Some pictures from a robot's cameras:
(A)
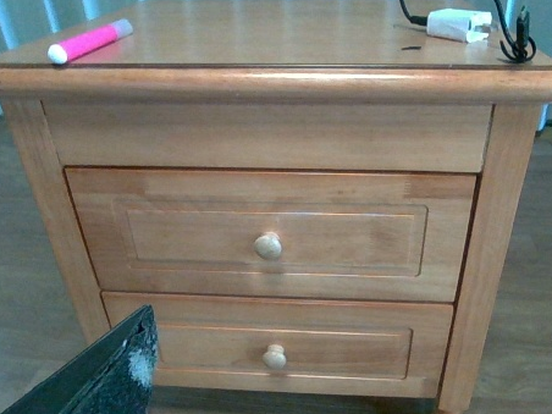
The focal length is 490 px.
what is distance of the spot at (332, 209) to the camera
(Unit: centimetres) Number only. 44.2
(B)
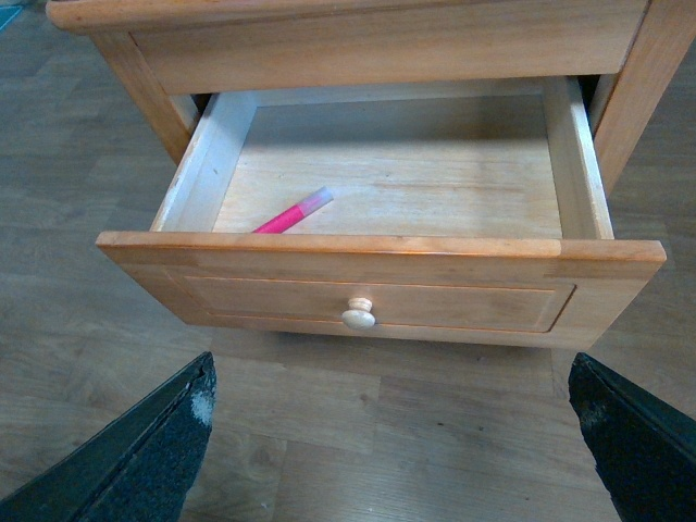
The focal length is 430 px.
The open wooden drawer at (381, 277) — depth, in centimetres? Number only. 29.3
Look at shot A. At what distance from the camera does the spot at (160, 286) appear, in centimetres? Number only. 51.8
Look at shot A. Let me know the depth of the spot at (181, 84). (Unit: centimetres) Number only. 38.6
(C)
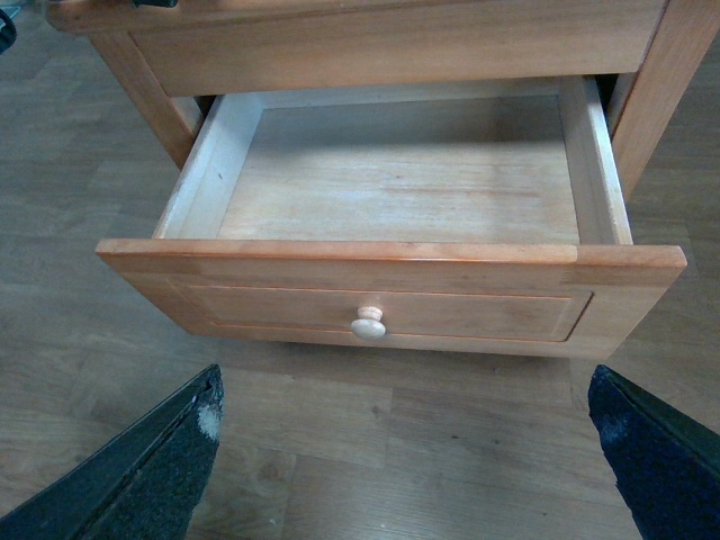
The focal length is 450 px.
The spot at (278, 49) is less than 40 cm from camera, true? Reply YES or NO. YES
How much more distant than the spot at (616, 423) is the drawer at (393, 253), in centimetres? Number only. 17.7
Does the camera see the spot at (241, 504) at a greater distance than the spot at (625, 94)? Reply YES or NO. YES
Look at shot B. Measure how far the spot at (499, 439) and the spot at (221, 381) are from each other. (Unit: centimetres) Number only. 41.4
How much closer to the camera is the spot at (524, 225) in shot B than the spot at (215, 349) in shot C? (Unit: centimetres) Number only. 33.3
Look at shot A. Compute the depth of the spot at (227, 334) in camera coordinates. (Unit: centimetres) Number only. 54.2
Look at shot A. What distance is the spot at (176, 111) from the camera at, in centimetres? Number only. 41.0
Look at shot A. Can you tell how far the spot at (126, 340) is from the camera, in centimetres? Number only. 8.7
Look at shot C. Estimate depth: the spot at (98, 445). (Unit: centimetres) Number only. 66.2
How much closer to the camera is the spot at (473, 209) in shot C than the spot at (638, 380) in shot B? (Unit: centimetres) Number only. 17.6
